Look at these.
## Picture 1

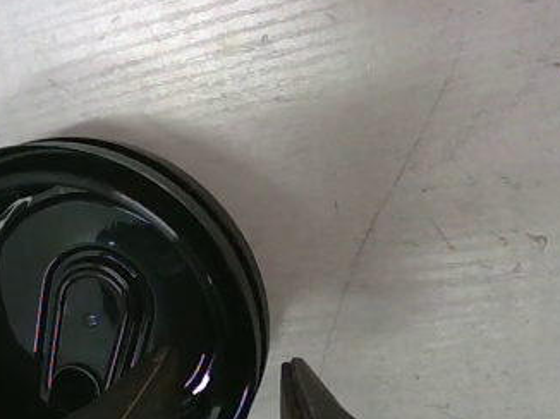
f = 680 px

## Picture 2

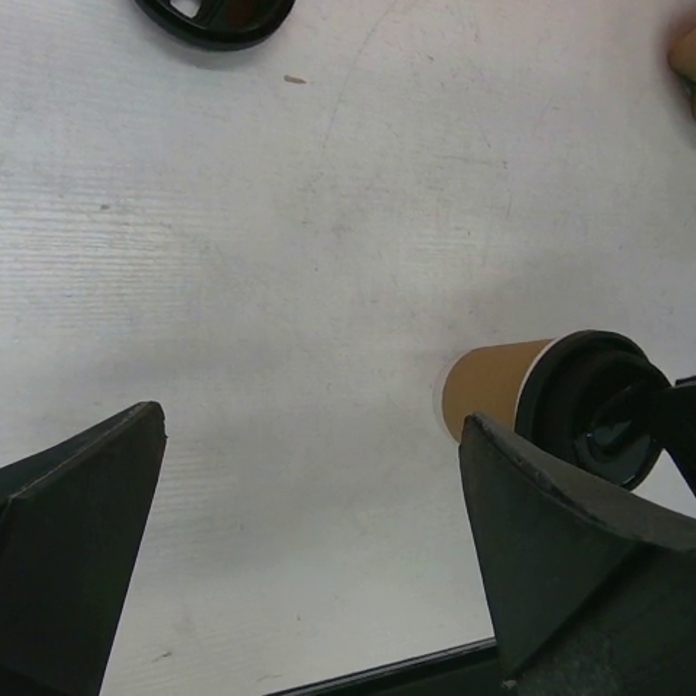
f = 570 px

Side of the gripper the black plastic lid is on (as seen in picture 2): right
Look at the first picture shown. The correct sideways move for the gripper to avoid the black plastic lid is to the right.
